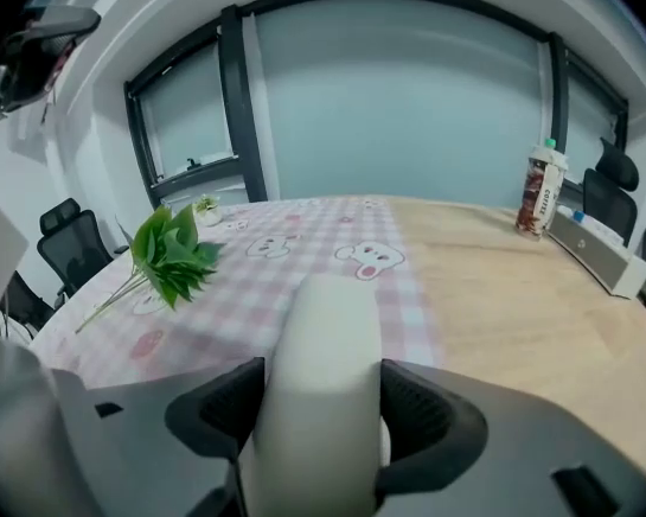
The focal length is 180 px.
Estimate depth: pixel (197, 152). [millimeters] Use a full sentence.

The range from the camera to pixel (197, 152) is 895 mm.

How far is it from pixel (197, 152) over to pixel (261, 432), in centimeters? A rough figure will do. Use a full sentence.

From pixel (197, 152) to pixel (261, 432) it is 134 cm.

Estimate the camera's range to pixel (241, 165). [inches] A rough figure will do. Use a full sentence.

From the viewpoint of this photo, pixel (241, 165) is 33 in away.

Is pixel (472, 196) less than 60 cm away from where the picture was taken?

no

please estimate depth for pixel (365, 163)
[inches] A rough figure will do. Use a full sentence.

In this image, the depth of pixel (365, 163) is roughly 32 in.

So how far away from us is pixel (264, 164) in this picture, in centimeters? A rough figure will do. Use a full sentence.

In this image, the depth of pixel (264, 164) is roughly 90 cm.

